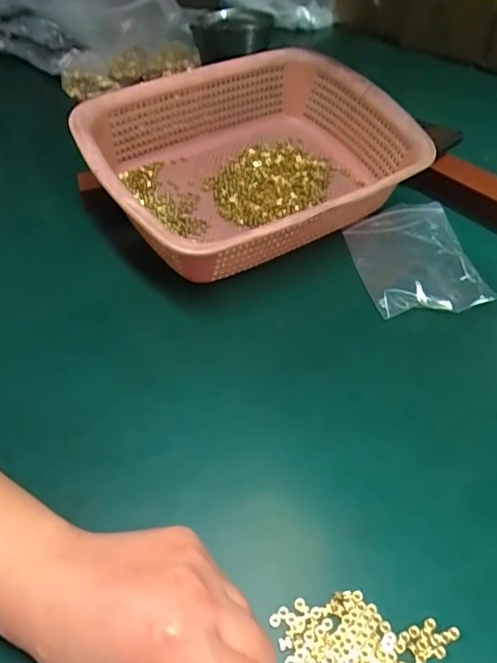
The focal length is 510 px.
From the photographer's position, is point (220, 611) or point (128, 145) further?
point (128, 145)

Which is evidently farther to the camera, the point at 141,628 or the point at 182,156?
the point at 182,156

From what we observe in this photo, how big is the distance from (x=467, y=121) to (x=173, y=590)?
872 millimetres

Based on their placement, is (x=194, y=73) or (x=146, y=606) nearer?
(x=146, y=606)

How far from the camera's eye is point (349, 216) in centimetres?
48.0

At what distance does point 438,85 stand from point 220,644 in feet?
2.969

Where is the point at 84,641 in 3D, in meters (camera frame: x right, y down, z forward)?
(-0.066, 0.125, 0.205)

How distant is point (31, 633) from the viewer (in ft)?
0.701

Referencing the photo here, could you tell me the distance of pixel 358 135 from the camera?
545mm

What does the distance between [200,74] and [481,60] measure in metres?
0.561

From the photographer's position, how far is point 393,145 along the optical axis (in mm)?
527

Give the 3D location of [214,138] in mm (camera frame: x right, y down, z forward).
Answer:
(-37, -211, 555)

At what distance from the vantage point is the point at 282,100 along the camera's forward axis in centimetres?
58.9

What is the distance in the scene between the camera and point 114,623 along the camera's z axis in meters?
0.203

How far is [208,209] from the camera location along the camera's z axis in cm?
50.8

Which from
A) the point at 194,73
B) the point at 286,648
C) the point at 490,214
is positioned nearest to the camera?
the point at 286,648

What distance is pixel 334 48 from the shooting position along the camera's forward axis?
1005 millimetres

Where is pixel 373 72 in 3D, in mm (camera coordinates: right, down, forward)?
(212, -440, 865)

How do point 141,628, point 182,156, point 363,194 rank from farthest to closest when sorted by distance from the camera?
point 182,156 > point 363,194 > point 141,628

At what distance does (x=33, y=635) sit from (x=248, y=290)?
11.85 inches

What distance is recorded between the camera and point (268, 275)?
0.461 metres

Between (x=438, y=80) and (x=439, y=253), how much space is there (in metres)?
0.561

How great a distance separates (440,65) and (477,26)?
0.240ft
